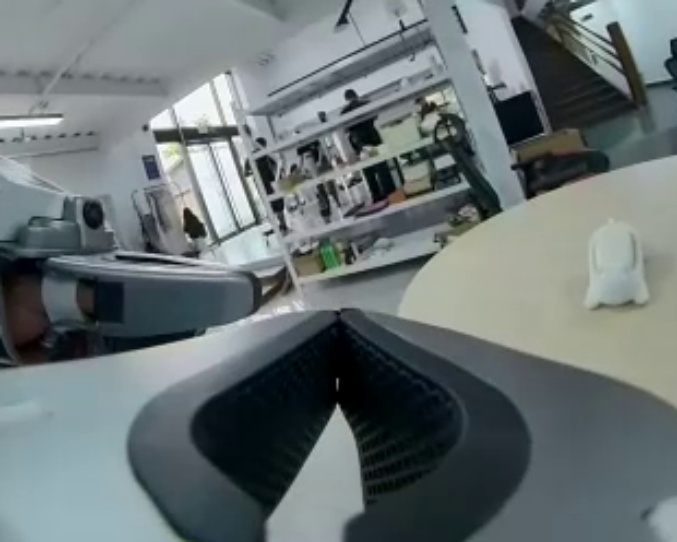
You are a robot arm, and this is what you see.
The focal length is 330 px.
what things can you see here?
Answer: a gripper, a round table with a small white object on it, shelves full of stuff, some people, a staircase, windows and part of a machine on the left.
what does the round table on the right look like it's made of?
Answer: light wood or a wood laminate
What's the range from the camera to the spot at <612, 261>?
Answer: 0.44 m
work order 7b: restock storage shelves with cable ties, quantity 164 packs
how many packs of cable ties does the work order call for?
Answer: 164 packs
closer to camera: the surface at <496, 162> or the surface at <392, 272>?
Answer: the surface at <496, 162>
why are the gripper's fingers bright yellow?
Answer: they aren't, they're dark grey and black
